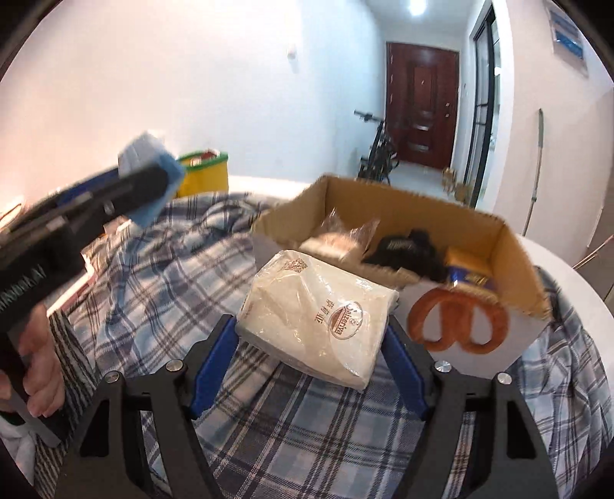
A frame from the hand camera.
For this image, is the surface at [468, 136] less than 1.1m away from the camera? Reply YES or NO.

NO

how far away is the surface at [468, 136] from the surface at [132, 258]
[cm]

338.6cm

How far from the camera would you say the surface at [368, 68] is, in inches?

81.9in

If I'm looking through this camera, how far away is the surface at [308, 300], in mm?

106mm

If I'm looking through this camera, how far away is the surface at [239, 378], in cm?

15.9cm

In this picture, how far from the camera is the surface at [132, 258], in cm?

25.3cm

